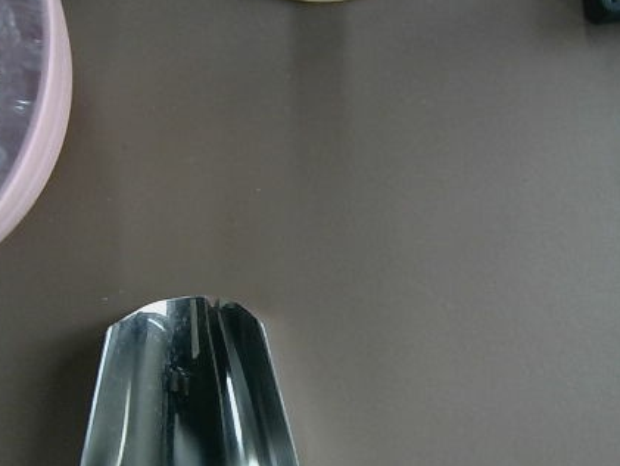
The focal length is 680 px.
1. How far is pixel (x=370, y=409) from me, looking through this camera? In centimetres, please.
~31.2 cm
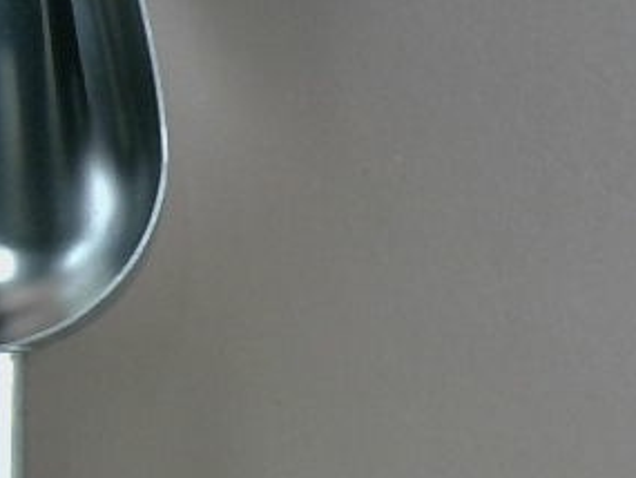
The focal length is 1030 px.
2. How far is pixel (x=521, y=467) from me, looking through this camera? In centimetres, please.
~29.6 cm
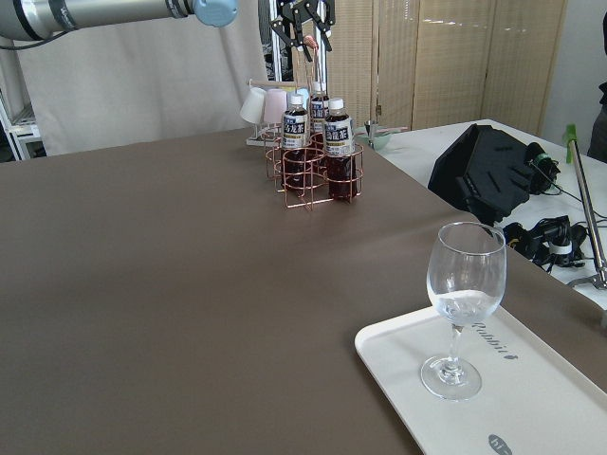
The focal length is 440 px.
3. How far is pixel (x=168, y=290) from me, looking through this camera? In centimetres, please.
~71.9 cm
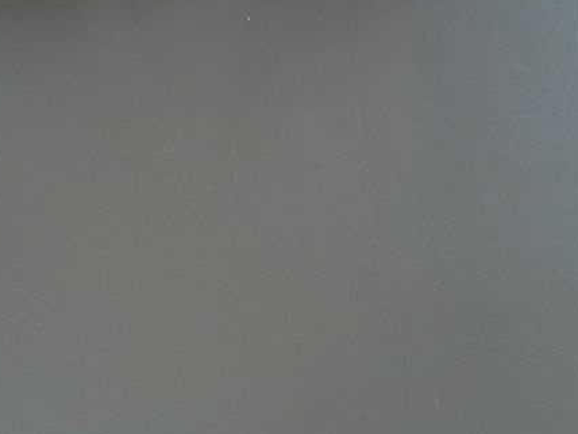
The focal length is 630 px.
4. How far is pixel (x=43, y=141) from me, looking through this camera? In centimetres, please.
~34.0 cm
